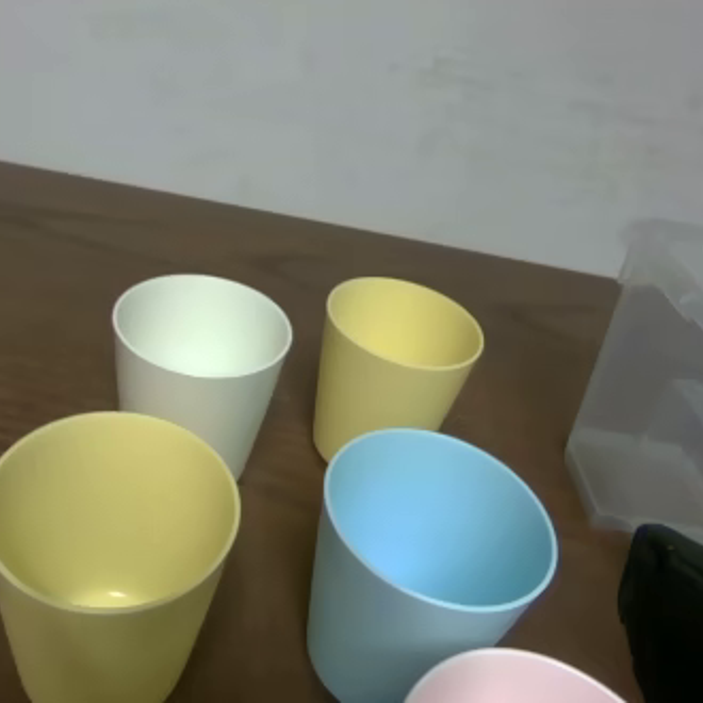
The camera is 24.7 centimeters above the table.
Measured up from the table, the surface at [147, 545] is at 3.3 centimeters.
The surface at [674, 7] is 21.8 centimeters above the table.
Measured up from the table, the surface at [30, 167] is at 0.0 centimeters.
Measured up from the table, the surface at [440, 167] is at 7.2 centimeters.
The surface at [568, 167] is 9.3 centimeters above the table.
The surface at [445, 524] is 5.0 centimeters above the table.
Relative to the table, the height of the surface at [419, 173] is 6.4 centimeters.
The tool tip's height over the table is 16.8 centimeters.
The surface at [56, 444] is 7.8 centimeters above the table.
